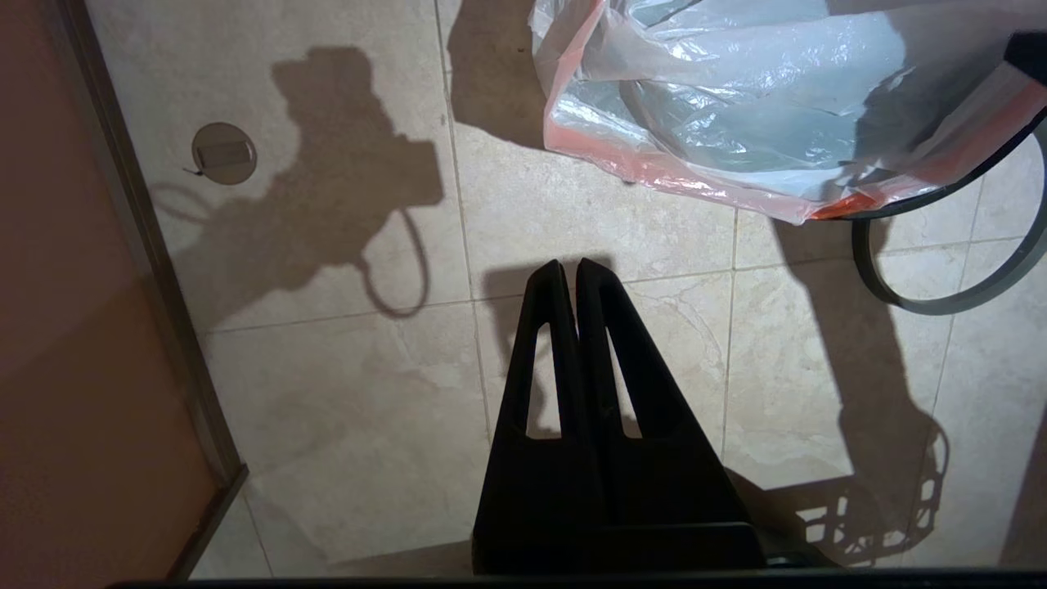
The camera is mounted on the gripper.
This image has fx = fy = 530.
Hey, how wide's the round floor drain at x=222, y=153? 6.2 cm
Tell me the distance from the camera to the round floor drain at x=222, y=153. 52.0 cm
